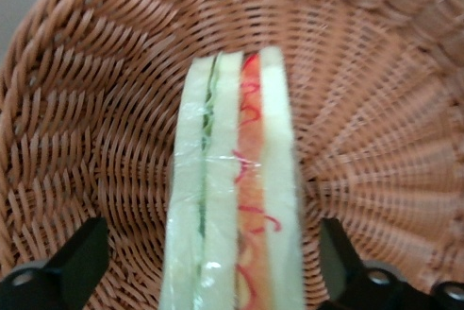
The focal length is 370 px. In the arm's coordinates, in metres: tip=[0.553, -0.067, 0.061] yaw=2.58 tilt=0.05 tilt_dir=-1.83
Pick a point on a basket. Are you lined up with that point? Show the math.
Basket: pixel (406, 24)
Where the gripper would land: (216, 224)
Gap right in the image ≈ 0.098 m
Gap up in the image ≈ 0.091 m
Image right, in the arm's axes = (cos(yaw), sin(yaw)) = (cos(2.58), sin(2.58)) = (-0.846, 0.533)
Image up, in the arm's axes = (-sin(yaw), cos(yaw)) = (-0.533, -0.846)
Move = gap right × image right + gap up × image up = 0.098 × (-0.846, 0.533) + 0.091 × (-0.533, -0.846) = (-0.131, -0.025) m
New position = tip + move = (0.553, -0.067) + (-0.131, -0.025) = (0.422, -0.092) m
Length of the move = √((-0.131)² + (-0.025)²) = 0.133 m
Lined up (within 0.02 m)? 0.133 ≥ 0.02, so no
